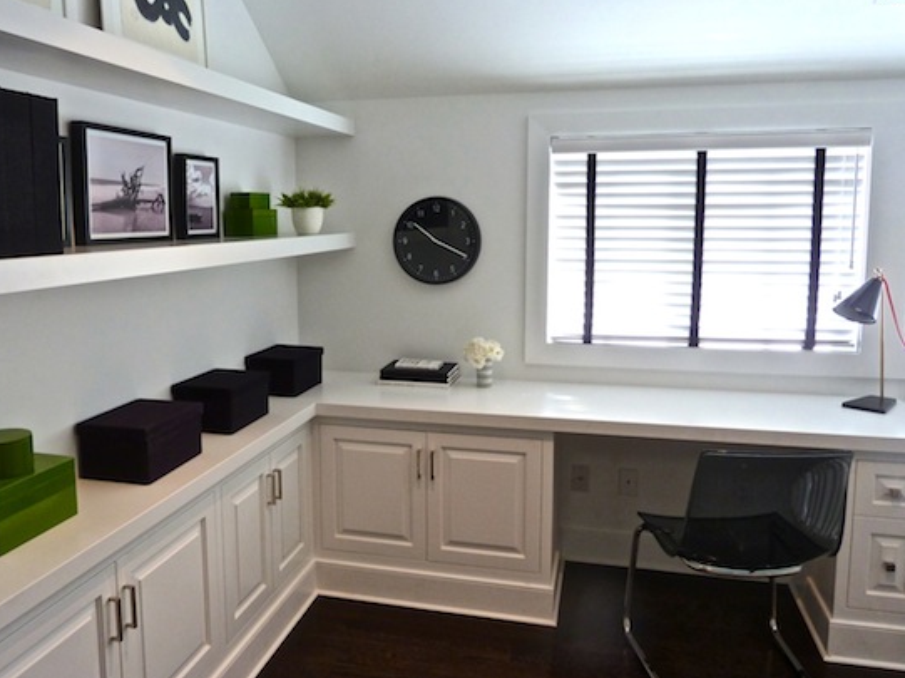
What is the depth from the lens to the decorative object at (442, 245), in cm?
298.7
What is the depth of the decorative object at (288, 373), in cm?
287.1
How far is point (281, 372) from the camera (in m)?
2.796
